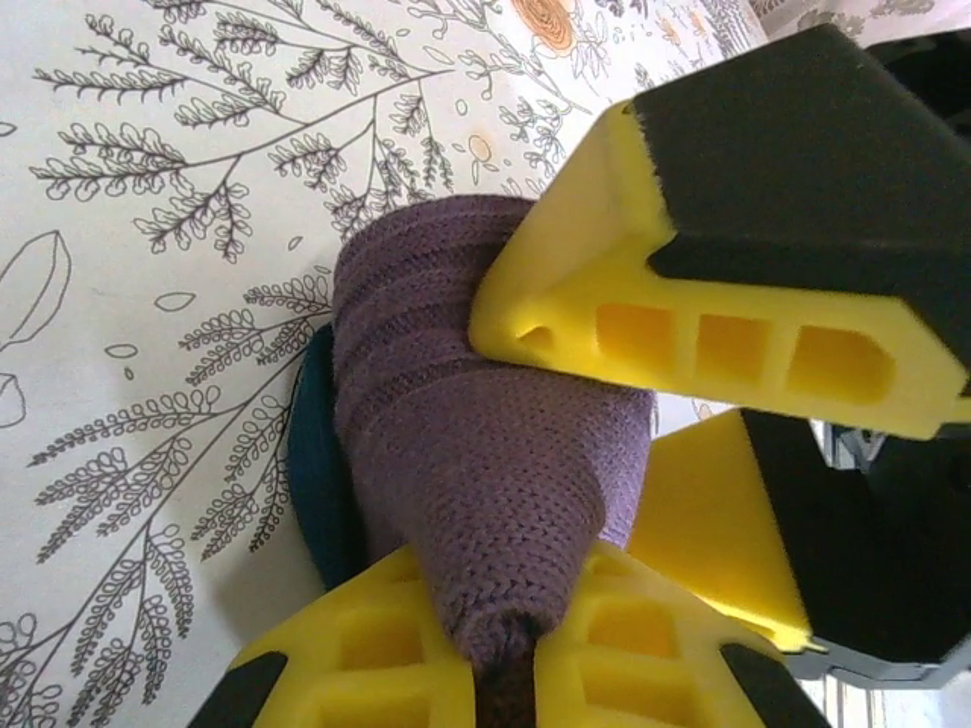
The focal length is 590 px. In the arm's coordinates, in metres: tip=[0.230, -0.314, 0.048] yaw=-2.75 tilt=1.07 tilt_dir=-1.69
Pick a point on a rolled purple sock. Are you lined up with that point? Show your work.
Rolled purple sock: pixel (455, 440)
Spot straight below the gripper: (502, 581)
Gap right in the image ≈ -0.019 m
Gap up in the image ≈ 0.017 m
Image right, in the arm's axes = (cos(yaw), sin(yaw)) = (cos(-2.75), sin(-2.75)) = (-0.924, -0.382)
Image up, in the arm's axes = (-sin(yaw), cos(yaw)) = (0.382, -0.924)
Move = gap right × image right + gap up × image up = -0.019 × (-0.924, -0.382) + 0.017 × (0.382, -0.924) = (0.024, -0.008) m
New position = tip + move = (0.230, -0.314) + (0.024, -0.008) = (0.254, -0.322) m
Length of the move = √(0.024² + (-0.008)²) = 0.025 m
Lined up (within 0.02 m)? 0.025 ≥ 0.02, so no
